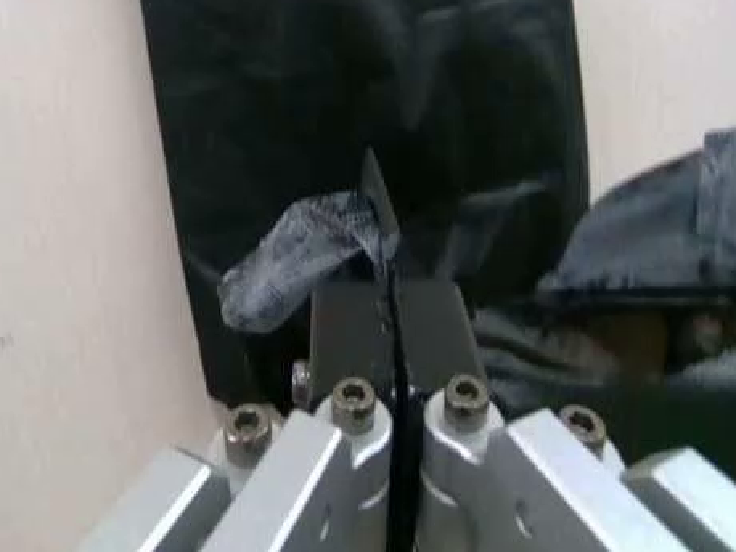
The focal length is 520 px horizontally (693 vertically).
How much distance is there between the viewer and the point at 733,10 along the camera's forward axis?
544 millimetres

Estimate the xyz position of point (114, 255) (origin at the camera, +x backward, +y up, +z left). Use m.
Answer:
(-0.346, 0.010, 0.174)

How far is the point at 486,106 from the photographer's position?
0.39 m

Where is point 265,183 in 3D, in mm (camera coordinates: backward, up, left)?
(-352, 47, 69)

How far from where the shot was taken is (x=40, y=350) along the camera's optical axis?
0.34m

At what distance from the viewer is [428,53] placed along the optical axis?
36.8 centimetres

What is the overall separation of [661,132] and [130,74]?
0.49m

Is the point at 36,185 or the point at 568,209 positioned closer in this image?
the point at 36,185

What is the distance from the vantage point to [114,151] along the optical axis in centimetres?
33.8

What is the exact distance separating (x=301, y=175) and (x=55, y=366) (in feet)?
0.64

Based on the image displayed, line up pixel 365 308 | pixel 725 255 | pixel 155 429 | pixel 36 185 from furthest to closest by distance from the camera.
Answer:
pixel 155 429 > pixel 36 185 > pixel 725 255 > pixel 365 308

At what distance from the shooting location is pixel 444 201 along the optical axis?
0.39m

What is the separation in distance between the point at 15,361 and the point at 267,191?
18.9 cm

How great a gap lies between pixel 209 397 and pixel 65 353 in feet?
0.34

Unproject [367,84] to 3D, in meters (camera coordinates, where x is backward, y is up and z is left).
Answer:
(-0.361, 0.099, 0.000)

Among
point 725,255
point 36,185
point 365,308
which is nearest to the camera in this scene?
point 365,308

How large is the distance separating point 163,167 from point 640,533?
1.129 feet

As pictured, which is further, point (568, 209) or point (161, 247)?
point (568, 209)

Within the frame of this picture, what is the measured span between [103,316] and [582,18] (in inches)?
17.34

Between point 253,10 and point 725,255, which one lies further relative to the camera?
point 253,10

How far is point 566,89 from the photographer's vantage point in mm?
401

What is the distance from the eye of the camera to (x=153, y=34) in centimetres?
32.0

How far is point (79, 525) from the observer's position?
360mm
